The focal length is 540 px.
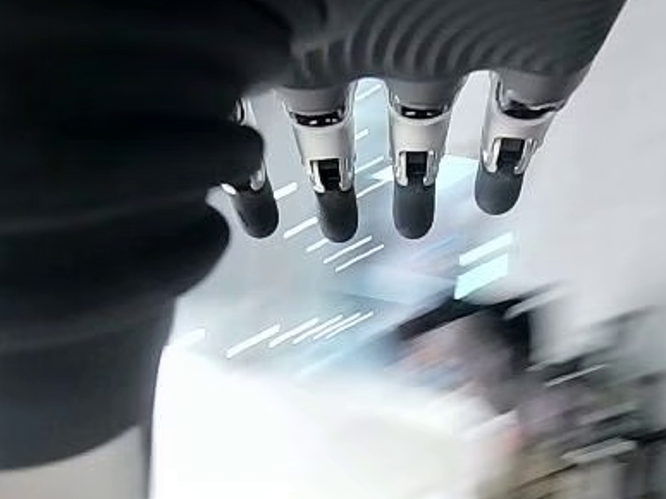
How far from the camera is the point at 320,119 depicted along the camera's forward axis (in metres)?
0.13

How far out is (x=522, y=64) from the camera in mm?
87

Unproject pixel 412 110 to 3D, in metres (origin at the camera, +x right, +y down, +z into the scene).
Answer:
(0.017, -0.030, 0.120)

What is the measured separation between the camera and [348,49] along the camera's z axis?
0.08m

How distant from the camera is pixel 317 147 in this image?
0.448 feet

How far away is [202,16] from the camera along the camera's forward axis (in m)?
0.05

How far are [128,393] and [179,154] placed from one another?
0.03 meters

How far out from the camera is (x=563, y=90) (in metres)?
0.10

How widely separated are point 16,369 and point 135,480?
0.073 ft

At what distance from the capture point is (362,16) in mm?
77

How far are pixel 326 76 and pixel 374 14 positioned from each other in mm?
13

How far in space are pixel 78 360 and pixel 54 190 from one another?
0.02m

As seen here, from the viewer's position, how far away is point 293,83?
0.09m

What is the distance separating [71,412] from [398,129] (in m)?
0.10

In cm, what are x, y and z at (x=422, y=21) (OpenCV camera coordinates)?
(1.3, -3.2, 8.0)

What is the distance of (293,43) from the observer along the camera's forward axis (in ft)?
0.22

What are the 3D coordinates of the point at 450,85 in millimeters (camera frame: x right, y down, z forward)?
(22, -31, 106)
